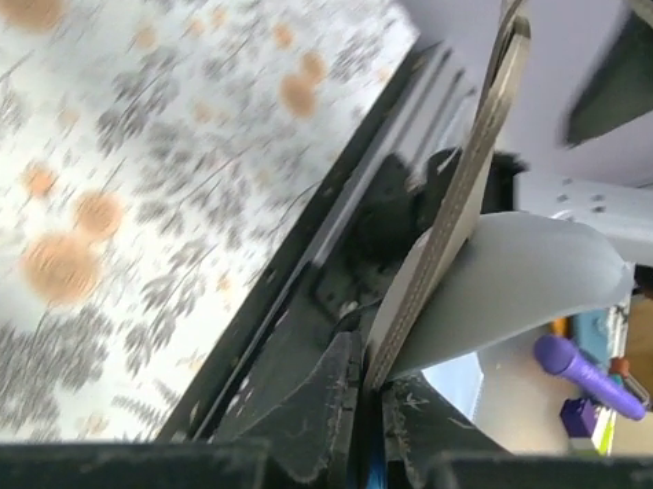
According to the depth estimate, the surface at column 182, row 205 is 42.8 cm from the camera.
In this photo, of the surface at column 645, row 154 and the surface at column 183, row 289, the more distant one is the surface at column 645, row 154.
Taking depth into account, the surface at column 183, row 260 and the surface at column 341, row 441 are 35.3 cm apart.
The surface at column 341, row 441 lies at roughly 7.9 cm from the camera.
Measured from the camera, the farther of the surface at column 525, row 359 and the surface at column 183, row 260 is the surface at column 525, row 359.
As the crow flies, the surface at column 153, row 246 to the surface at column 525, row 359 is 48.9 cm.
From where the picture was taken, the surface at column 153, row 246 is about 40.5 cm away.
